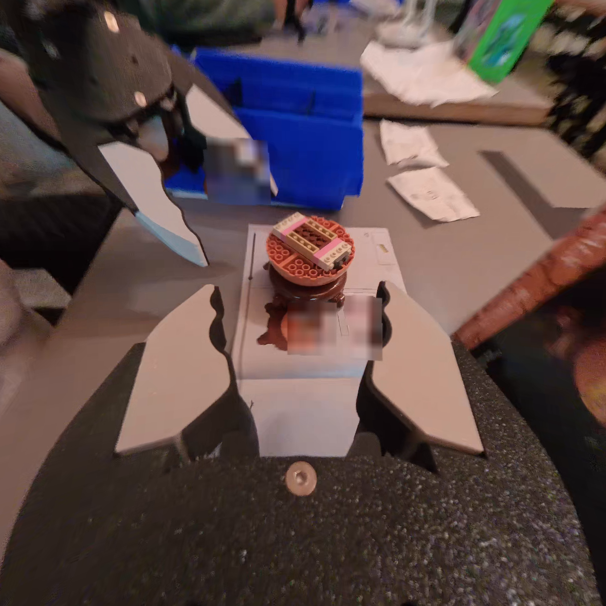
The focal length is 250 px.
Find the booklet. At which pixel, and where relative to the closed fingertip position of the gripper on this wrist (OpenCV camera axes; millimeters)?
(301, 403), offset (1, 91, 61)

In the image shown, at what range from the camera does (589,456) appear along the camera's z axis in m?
0.135

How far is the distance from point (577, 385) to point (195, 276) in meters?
0.305

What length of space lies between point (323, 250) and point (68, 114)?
0.180 meters

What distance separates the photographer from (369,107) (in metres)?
0.499

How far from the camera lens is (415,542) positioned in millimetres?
42

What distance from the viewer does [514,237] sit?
338 mm

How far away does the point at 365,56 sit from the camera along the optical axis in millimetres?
499

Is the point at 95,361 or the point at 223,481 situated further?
the point at 95,361

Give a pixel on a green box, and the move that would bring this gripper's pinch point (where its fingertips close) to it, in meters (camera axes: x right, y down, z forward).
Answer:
(502, 39), offset (0.415, -0.537, 0.385)

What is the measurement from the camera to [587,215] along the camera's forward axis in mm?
377

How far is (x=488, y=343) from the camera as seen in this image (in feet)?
0.669

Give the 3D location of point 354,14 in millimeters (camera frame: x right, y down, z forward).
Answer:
(193, -1070, 945)

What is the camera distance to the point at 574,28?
1.487m

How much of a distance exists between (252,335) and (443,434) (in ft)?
0.631

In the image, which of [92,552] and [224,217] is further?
[224,217]

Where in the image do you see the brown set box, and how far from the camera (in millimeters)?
(541, 269), 163 millimeters

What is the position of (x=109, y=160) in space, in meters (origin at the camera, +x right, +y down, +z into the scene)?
(-0.121, -0.089, 0.159)

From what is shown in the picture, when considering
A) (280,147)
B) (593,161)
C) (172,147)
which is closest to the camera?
(172,147)

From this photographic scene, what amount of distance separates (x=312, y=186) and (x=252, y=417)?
257 millimetres

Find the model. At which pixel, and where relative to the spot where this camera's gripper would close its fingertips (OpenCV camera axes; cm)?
(310, 252), offset (0.7, -3.1, 6.7)
